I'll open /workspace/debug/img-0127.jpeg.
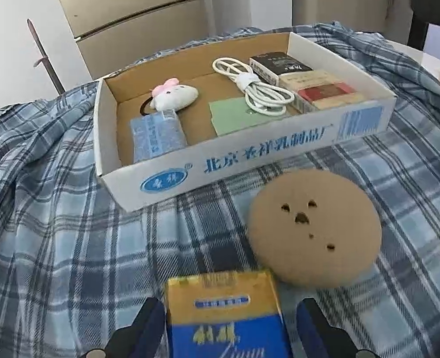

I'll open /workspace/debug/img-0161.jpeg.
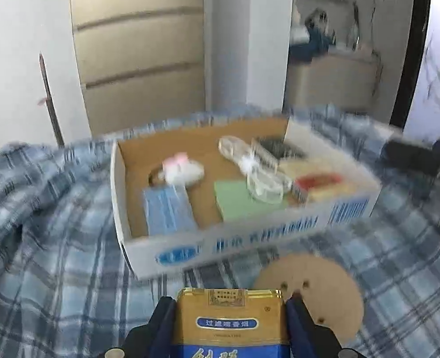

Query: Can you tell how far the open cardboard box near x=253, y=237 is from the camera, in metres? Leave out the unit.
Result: 0.204
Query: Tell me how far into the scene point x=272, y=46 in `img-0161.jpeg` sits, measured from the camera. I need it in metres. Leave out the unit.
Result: 1.269
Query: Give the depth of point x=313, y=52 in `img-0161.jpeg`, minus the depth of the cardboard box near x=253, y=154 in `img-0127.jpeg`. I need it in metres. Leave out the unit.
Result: 1.115
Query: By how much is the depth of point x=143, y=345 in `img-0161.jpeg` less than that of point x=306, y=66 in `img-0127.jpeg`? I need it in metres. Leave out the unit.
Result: 0.200
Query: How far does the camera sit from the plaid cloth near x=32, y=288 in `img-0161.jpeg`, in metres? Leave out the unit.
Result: 0.166
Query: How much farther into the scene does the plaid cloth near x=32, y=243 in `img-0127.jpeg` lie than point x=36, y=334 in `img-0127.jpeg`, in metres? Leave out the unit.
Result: 0.051
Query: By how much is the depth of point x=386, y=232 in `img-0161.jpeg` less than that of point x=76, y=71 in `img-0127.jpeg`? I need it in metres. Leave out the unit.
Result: 0.960
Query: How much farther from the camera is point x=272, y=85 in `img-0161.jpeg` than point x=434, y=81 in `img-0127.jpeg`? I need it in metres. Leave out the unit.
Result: 1.172
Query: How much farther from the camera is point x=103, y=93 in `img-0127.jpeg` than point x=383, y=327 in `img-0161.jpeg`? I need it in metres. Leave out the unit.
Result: 0.106
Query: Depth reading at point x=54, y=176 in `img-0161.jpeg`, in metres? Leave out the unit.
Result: 0.290
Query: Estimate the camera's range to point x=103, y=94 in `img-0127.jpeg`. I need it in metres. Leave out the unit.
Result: 0.254
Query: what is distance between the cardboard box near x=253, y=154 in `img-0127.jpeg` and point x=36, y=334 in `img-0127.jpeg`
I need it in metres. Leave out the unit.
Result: 0.190
